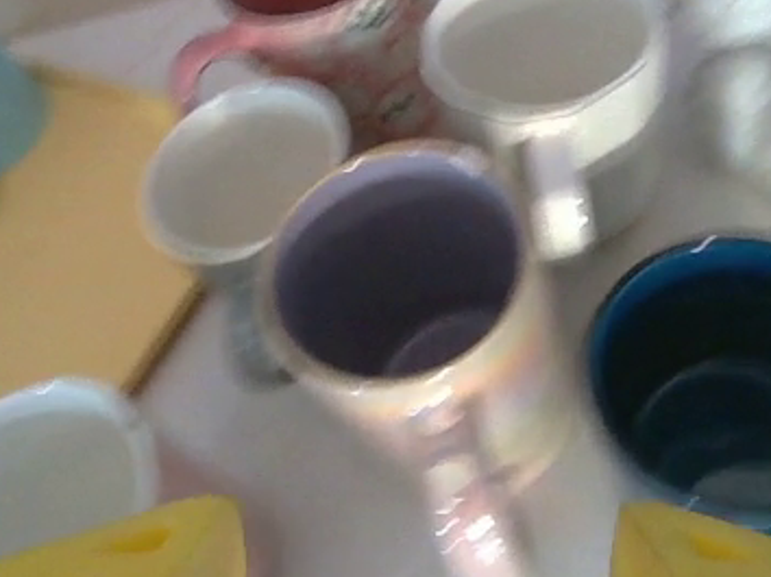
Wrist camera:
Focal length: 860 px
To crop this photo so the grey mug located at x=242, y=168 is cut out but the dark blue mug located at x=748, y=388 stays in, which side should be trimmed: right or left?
left

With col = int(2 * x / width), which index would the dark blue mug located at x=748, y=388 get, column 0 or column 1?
column 1

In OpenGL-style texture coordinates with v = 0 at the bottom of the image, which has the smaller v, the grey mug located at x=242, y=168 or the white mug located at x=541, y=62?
the grey mug

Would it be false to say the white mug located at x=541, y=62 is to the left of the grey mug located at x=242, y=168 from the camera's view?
yes

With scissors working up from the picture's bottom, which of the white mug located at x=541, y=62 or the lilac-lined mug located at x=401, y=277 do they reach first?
the lilac-lined mug

